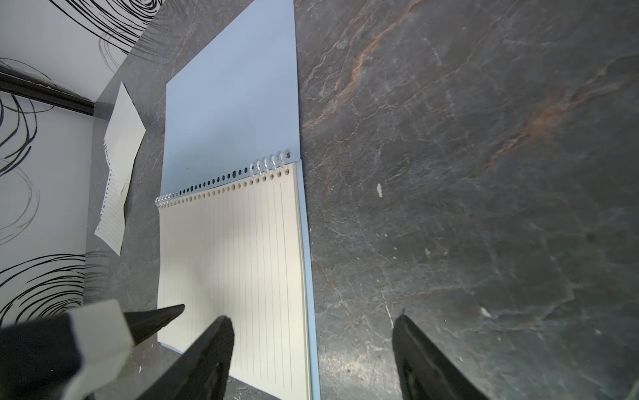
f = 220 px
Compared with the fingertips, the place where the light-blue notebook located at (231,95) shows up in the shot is higher.
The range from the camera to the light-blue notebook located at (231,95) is 255 millimeters.
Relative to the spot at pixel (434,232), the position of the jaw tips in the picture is lower.
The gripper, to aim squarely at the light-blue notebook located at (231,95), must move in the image up.
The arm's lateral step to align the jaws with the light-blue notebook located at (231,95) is 95 millimeters left.
